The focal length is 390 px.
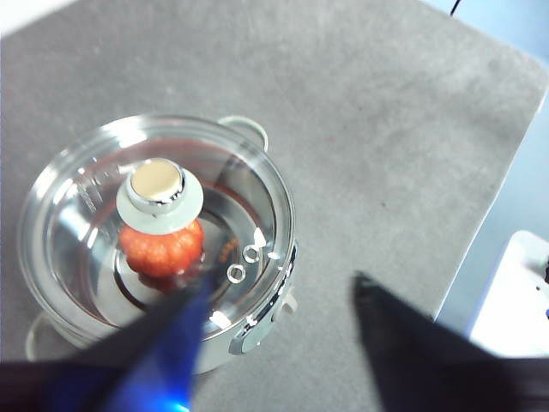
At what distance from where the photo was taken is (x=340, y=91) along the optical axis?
0.661 m

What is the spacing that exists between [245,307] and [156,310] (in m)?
0.240

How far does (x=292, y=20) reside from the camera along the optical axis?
74.0 centimetres

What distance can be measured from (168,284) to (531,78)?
73.6 cm

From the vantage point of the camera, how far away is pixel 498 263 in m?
0.531

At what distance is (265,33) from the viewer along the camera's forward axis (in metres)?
0.713

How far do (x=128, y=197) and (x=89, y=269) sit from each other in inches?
5.40

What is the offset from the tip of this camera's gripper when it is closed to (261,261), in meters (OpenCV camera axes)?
(-0.019, 0.026, 0.243)

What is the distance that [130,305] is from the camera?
1.425ft

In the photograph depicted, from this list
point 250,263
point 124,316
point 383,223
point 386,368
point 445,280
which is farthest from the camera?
point 383,223

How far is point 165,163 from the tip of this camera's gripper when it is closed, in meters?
0.222

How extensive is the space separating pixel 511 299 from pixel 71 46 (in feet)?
2.491

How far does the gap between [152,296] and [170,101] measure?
31.3 cm

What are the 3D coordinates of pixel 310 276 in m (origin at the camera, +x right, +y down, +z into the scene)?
(0.038, 0.089, 0.491)

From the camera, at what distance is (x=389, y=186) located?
0.573 meters

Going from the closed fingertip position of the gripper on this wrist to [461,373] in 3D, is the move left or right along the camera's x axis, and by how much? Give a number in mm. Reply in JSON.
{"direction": "right", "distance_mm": 32}

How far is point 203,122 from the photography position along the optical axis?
41.5 cm

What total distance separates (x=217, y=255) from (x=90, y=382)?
15.83 inches

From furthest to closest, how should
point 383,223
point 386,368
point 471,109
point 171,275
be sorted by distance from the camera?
1. point 471,109
2. point 383,223
3. point 171,275
4. point 386,368

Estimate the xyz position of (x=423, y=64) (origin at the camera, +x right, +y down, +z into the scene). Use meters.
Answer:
(0.260, -0.259, 0.715)

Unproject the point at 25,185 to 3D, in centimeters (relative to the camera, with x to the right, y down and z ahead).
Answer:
(-34.0, -2.8, 52.1)

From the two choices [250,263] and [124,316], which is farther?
[124,316]

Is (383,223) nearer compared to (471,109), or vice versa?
(383,223)

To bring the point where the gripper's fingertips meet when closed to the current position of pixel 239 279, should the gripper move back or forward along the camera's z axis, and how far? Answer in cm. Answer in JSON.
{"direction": "forward", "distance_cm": 18.8}

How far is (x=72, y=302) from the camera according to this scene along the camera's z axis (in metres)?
0.319

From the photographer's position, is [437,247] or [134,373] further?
[437,247]

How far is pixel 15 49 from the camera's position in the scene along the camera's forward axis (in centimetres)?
63.1
